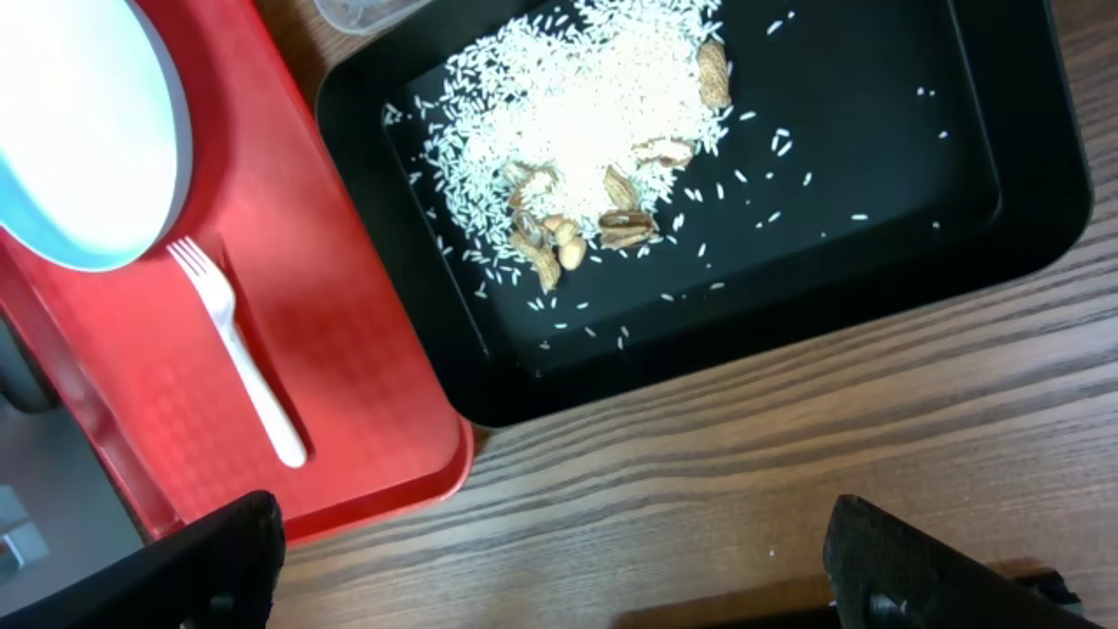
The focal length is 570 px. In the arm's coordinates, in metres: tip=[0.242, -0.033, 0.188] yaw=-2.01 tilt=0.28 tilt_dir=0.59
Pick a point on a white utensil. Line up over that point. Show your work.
White utensil: pixel (212, 285)
Going straight down, the gripper lands at: (651, 275)
Error right in the picture ≈ -0.266 m
Error up in the picture ≈ -0.022 m
Picture right, in the arm's axes = (cos(yaw), sin(yaw)) = (cos(-2.01), sin(-2.01)) = (-0.425, -0.905)
Picture up, in the arm's axes = (-sin(yaw), cos(yaw)) = (0.905, -0.425)
Move = error right × picture right + error up × picture up = -0.266 × (-0.425, -0.905) + (-0.022) × (0.905, -0.425) = (0.093, 0.250) m
Target = tip + move = (0.242, -0.033) + (0.093, 0.250) = (0.335, 0.217) m
Length of the move = √(0.093² + 0.250²) = 0.267 m
Lined up before the move (within 0.02 m)? 0.267 ≥ 0.02, so no
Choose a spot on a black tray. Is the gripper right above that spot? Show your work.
Black tray: pixel (972, 198)
Going straight down, the gripper lands at: (651, 275)
Error right in the picture ≈ 0.130 m
Error up in the picture ≈ 0.041 m
Picture right, in the arm's axes = (cos(yaw), sin(yaw)) = (cos(-2.01), sin(-2.01)) = (-0.425, -0.905)
Picture up, in the arm's axes = (-sin(yaw), cos(yaw)) = (0.905, -0.425)
Move = error right × picture right + error up × picture up = 0.130 × (-0.425, -0.905) + 0.041 × (0.905, -0.425) = (-0.018, -0.135) m
Target = tip + move = (0.242, -0.033) + (-0.018, -0.135) = (0.224, -0.168) m
Length of the move = √((-0.018)² + (-0.135)²) = 0.136 m
Lined up (within 0.02 m)? 0.136 ≥ 0.02, so no
